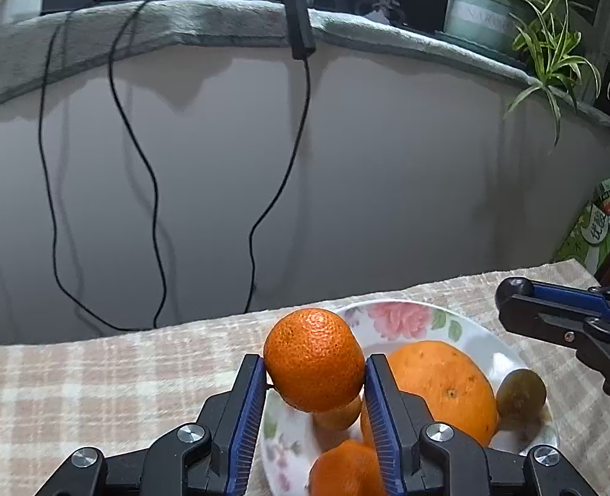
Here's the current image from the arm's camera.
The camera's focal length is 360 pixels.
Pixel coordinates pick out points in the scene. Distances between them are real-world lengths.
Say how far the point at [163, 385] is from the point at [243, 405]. about 5.0 in
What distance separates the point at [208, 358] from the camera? about 8.4 in
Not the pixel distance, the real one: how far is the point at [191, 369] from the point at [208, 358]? about 0.5 in
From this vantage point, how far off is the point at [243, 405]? about 3.5 in
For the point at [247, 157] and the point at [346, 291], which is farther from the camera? the point at [346, 291]
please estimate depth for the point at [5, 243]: about 12.1 in
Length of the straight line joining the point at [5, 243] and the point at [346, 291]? about 18.9 in
